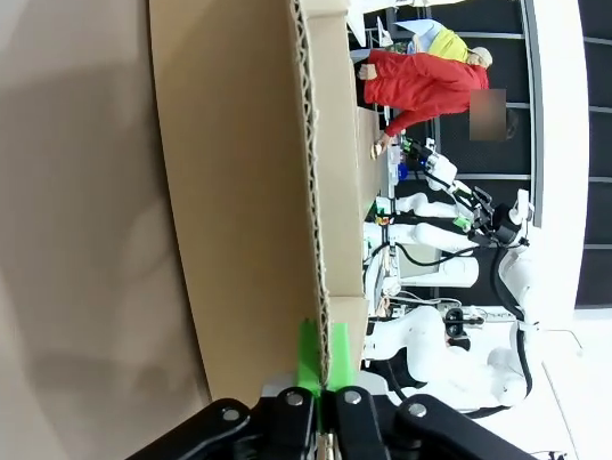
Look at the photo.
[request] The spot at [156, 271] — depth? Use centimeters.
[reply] 26.2 centimeters.
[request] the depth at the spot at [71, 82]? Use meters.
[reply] 0.182 meters.
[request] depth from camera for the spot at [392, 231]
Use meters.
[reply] 2.330 meters.
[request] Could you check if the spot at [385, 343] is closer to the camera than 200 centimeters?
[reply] Yes.
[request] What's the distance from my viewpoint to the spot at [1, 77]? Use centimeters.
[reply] 13.8 centimeters.
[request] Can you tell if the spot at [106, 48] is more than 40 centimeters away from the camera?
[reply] No.
